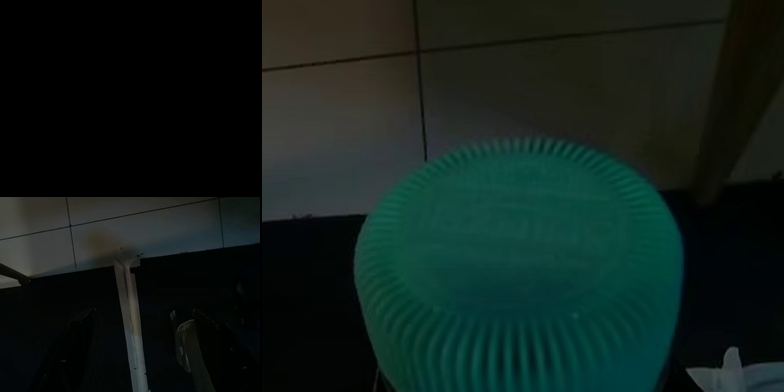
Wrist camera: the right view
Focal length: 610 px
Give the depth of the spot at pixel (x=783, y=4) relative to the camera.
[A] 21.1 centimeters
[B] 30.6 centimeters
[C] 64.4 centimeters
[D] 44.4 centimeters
B
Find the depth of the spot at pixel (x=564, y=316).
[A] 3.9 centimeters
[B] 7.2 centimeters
B
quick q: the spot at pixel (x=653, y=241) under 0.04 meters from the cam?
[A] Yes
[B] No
B
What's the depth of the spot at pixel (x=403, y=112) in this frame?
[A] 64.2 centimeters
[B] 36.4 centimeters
A
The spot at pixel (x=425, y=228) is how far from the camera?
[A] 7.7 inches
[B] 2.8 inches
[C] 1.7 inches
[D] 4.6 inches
B
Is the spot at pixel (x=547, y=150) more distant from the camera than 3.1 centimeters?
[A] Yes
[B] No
A
